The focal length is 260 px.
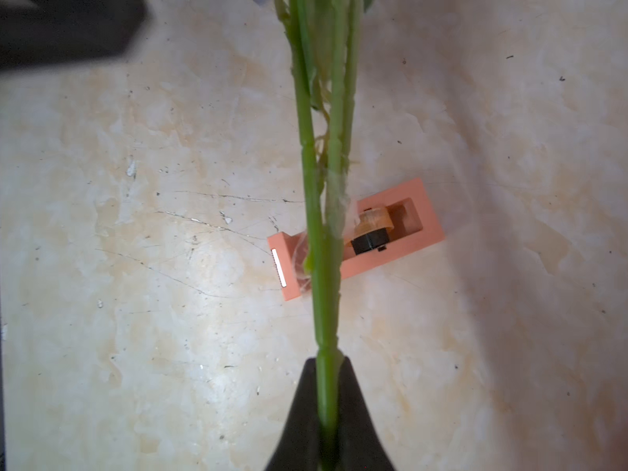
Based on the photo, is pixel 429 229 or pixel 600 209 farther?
pixel 600 209

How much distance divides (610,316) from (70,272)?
0.486 meters

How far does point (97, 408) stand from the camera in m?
0.252

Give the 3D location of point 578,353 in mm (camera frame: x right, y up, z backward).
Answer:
(208, -86, -199)

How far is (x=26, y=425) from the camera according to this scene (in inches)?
10.24

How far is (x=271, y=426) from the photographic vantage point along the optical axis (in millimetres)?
226

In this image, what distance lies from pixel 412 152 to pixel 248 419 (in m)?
0.264

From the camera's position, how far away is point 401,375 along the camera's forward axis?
21.6 centimetres

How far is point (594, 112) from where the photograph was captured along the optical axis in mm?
221

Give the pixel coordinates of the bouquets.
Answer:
[327,204]

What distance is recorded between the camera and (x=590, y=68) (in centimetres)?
22.7

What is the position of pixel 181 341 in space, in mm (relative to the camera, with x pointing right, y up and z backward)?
(-121, -90, -248)

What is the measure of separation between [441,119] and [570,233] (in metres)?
0.141

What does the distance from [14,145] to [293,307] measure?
0.359m

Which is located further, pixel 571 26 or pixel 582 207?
pixel 571 26

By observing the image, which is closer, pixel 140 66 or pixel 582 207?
pixel 582 207

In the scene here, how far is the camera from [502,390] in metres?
0.203

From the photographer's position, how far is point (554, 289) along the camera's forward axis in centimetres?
20.7
